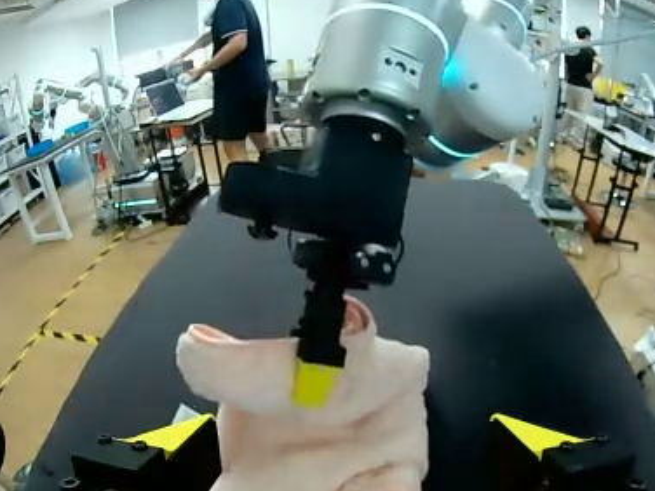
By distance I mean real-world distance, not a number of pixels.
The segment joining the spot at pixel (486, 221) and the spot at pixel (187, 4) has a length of 484.6 centimetres.
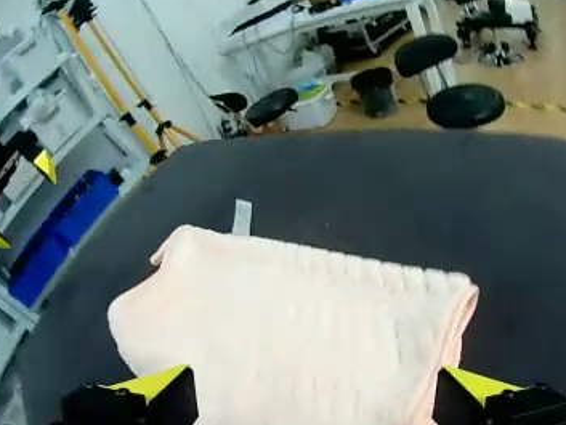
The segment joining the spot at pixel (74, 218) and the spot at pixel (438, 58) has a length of 183.1 centimetres.
